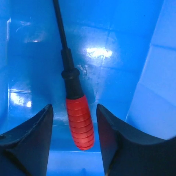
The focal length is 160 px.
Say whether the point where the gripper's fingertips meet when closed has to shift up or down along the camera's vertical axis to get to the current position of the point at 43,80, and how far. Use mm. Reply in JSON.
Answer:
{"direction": "up", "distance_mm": 27}

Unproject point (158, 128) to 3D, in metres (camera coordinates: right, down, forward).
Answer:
(0.063, 0.036, 0.146)

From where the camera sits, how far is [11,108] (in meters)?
0.157

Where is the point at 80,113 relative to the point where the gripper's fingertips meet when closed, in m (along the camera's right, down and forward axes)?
(0.004, 0.005, 0.004)

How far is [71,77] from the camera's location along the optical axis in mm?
145

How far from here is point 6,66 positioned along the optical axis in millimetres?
139

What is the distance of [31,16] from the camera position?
0.133 meters

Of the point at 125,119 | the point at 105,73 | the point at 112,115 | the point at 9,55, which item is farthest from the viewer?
the point at 125,119

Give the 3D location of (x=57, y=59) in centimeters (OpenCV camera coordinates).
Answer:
(-3.0, -2.7, 14.9)

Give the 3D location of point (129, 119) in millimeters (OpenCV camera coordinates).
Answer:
(47, 37, 185)

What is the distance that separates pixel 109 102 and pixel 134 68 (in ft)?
0.149

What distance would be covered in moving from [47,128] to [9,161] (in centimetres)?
6.2

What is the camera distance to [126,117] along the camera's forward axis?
190mm

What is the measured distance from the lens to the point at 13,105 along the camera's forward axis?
15.6 centimetres

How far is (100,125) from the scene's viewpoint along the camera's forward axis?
124 mm

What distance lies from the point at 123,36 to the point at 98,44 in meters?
0.026

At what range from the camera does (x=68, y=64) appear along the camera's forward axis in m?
0.145

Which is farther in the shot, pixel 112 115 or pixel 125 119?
pixel 125 119

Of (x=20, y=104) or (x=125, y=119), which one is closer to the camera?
(x=20, y=104)

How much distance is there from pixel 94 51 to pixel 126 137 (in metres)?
0.100

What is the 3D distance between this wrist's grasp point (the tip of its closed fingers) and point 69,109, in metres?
0.008

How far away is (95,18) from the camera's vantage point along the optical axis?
14.5 centimetres

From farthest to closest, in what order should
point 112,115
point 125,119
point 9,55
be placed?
point 125,119 > point 9,55 > point 112,115

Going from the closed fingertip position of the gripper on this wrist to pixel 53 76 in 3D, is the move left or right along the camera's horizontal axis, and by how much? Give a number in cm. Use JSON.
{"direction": "left", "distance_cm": 2.2}

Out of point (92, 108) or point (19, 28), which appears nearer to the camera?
point (19, 28)

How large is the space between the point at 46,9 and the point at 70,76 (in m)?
0.061

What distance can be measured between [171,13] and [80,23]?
0.265 feet
